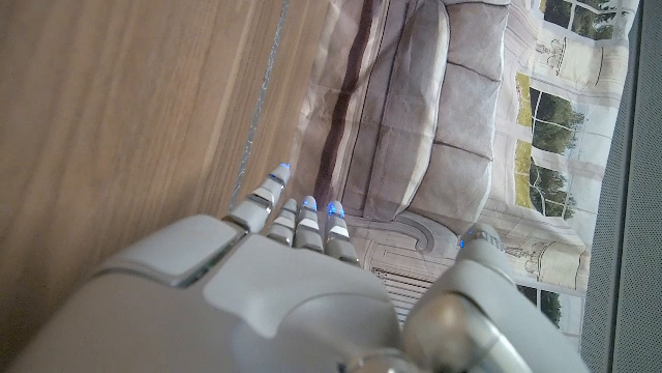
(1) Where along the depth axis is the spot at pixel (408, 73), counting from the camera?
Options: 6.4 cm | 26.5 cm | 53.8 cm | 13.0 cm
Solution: 53.8 cm
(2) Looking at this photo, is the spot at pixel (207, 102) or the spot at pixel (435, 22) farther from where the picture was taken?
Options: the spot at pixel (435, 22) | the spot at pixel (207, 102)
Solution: the spot at pixel (435, 22)
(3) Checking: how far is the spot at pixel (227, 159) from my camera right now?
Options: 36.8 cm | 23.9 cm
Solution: 23.9 cm
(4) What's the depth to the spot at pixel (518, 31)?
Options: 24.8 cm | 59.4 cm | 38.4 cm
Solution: 59.4 cm
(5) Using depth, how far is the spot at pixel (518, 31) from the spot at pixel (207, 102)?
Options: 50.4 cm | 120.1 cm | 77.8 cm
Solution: 77.8 cm
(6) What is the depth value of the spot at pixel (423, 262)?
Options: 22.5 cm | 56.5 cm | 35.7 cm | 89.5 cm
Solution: 56.5 cm
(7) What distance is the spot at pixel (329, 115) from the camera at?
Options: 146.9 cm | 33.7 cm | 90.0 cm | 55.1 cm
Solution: 55.1 cm
